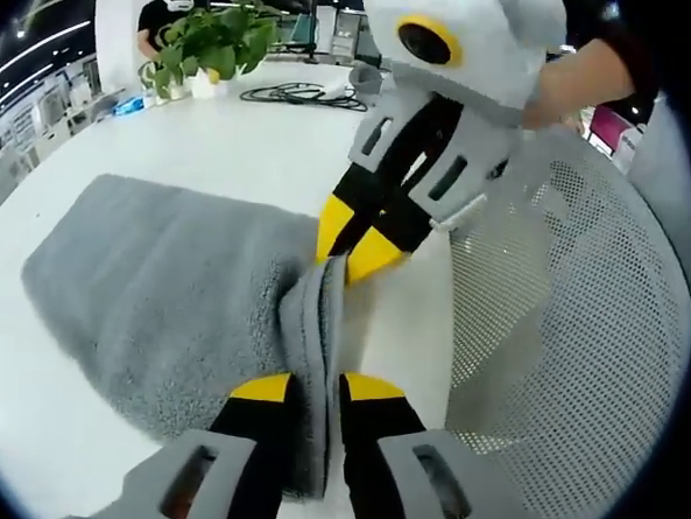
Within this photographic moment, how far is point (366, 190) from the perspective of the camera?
0.13 meters

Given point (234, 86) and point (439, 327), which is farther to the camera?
point (234, 86)

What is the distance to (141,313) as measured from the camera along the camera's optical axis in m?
0.11

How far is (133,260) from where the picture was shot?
0.451ft

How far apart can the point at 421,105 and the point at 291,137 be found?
0.27 meters

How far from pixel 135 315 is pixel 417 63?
0.21 meters

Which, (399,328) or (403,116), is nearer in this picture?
(403,116)

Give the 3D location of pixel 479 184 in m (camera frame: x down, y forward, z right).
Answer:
(-0.034, 0.099, 0.062)

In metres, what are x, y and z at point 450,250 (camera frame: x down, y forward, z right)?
(-0.009, 0.221, 0.100)

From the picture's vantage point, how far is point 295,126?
1.178ft

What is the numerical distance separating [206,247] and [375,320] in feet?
0.43

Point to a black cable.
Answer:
(295,93)

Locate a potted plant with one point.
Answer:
[202, 49]

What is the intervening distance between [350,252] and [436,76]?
0.11 meters

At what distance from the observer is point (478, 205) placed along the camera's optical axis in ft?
0.34

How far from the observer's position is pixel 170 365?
4.00 inches

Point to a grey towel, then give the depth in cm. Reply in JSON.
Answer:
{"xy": [161, 294], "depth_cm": 12.7}

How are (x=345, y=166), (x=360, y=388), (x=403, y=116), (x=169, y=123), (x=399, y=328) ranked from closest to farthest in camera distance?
(x=360, y=388) → (x=403, y=116) → (x=399, y=328) → (x=345, y=166) → (x=169, y=123)

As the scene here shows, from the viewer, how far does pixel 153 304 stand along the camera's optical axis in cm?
12.0

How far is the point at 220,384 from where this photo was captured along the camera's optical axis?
0.10 m
